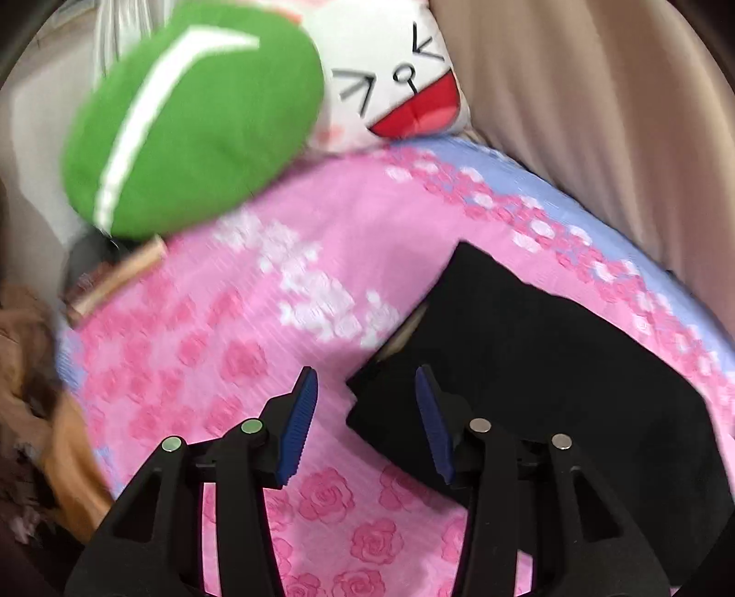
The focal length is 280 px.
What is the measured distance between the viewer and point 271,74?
0.690 feet

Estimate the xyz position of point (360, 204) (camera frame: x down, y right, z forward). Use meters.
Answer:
(-0.112, -0.007, 0.313)

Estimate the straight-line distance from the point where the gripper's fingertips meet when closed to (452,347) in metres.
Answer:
0.074

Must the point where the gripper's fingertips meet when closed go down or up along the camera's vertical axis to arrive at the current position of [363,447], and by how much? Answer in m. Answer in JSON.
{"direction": "down", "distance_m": 0.057}

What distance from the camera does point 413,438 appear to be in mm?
142

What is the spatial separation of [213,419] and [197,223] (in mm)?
230

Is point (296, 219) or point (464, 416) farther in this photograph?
point (296, 219)

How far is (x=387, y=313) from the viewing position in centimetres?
22.5

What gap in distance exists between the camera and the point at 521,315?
180 millimetres

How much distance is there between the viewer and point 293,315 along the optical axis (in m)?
0.219

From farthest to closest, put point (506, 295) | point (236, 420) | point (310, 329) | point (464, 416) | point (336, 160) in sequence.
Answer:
point (336, 160)
point (310, 329)
point (506, 295)
point (236, 420)
point (464, 416)

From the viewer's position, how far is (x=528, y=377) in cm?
16.2

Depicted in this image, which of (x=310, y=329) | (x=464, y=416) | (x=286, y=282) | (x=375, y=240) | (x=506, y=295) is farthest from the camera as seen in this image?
(x=375, y=240)

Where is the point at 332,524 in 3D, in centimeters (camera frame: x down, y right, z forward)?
(13.3, -2.0, 13.0)

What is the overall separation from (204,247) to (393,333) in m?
0.221

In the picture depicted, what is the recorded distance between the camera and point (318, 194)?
0.323 meters

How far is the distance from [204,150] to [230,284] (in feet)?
0.472

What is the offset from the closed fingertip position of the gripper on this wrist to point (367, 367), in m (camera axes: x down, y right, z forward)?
(0.010, 0.001, 0.059)

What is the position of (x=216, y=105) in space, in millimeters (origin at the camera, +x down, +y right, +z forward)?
(-195, -149, 201)

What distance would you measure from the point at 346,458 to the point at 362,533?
5.2cm

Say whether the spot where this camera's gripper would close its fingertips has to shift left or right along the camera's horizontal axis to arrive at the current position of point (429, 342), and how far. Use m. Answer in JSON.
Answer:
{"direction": "right", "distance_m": 0.042}

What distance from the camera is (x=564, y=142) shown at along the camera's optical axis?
30.3 cm

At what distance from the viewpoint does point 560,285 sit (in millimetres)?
256

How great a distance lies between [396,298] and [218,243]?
197 mm

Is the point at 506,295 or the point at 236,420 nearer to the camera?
the point at 236,420

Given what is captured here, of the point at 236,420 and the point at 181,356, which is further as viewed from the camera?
the point at 181,356

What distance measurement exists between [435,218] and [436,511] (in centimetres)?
28.4
